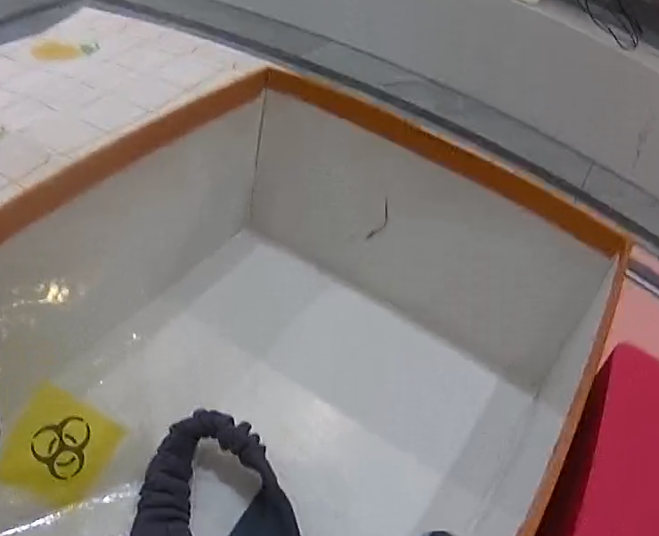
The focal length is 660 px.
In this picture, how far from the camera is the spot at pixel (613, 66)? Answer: 140.6 centimeters
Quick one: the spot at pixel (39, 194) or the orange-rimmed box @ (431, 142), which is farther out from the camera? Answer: the orange-rimmed box @ (431, 142)
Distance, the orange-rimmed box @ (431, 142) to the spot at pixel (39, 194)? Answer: 18.2 centimeters
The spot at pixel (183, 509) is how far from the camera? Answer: 24.6 centimeters
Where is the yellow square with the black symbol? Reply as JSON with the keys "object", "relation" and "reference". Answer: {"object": "yellow square with black symbol", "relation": "in", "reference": "open box"}
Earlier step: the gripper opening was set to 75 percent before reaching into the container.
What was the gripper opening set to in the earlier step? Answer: 75 percent
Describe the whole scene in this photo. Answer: The camera looks down into an open container with pale walls and an orange-brown rim. Inside are clear plastic with a yellow marked square and a dark, gathered fabric loop. A white surface with a tile-like pattern lies to the upper left, and something red sits at the right edge.
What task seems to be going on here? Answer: Possibly putting items into or taking them out of a box
